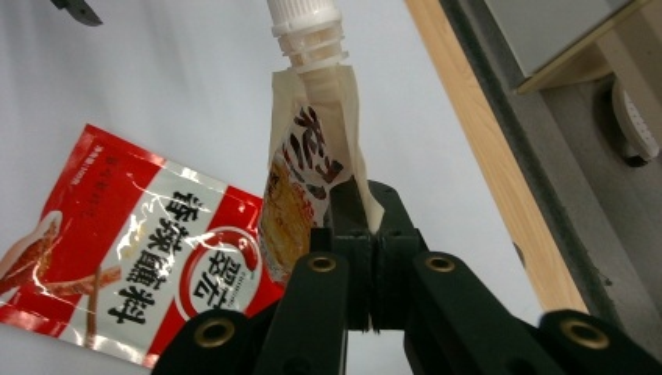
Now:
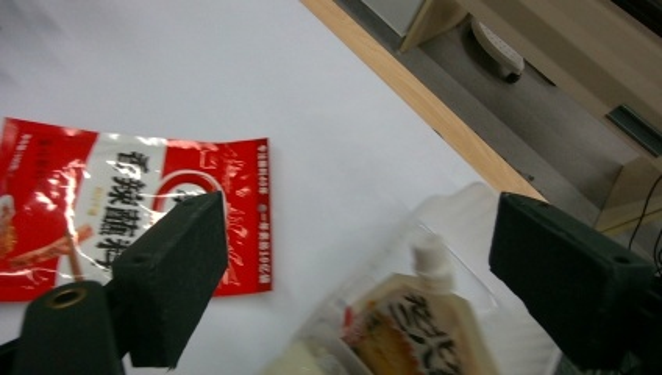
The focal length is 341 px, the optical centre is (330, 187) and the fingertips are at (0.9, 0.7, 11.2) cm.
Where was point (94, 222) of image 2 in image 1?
[125, 265]
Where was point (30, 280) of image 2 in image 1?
[50, 311]
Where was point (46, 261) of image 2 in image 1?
[68, 296]
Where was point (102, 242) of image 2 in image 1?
[125, 290]
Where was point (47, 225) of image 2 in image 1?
[82, 257]
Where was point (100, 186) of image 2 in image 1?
[145, 225]
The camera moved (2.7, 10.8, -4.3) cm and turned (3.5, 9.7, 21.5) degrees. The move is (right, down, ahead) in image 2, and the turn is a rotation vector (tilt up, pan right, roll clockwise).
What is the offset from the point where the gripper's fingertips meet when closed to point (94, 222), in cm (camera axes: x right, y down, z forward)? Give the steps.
Match in image 1: (125, 265)
Lens distortion: small
With the camera's turn undone = (125, 265) rotated by (-3.5, -9.7, -21.5) degrees = (88, 390)
Disparity in y = 390 − 222 = 168 px
Pixels from centre = 390 − 187 = 203 px
Depth = (focal length × move down − pixels from centre × move ahead) ÷ disparity = (341 × 10.8 − 203 × (-4.3)) ÷ 168 = (3682.8 − (-872.9)) ÷ 168 = 4555.7 ÷ 168 = 27.1 cm
Right of the camera ≈ -19.0 cm
Down from the camera ≈ 2.9 cm
Offset = (right, down, depth) − fingertips = (-19.0, 2.9, 27.1) − (0.9, 0.7, 11.2) = (-19.9, 2.2, 15.9) cm
Between the fingers? no
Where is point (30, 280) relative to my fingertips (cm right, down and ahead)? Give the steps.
Match in image 1: (50, 311)
Lens distortion: small
With the camera's turn undone = (50, 311) rotated by (-3.5, -9.7, -21.5) degrees = (13, 484)
Disparity in y = 484 − 280 = 204 px
Pixels from centre = 484 − 187 = 297 px
Depth = (focal length × move down − pixels from centre × move ahead) ÷ disparity = (341 × 10.8 − 297 × (-4.3)) ÷ 204 = (3682.8 − (-1277.1)) ÷ 204 = 4959.9 ÷ 204 = 24.3 cm
Right of the camera ≈ -21.6 cm
Down from the camera ≈ 6.7 cm
Offset = (right, down, depth) − fingertips = (-21.6, 6.7, 24.3) − (0.9, 0.7, 11.2) = (-22.5, 6.0, 13.1) cm
Between the fingers? no
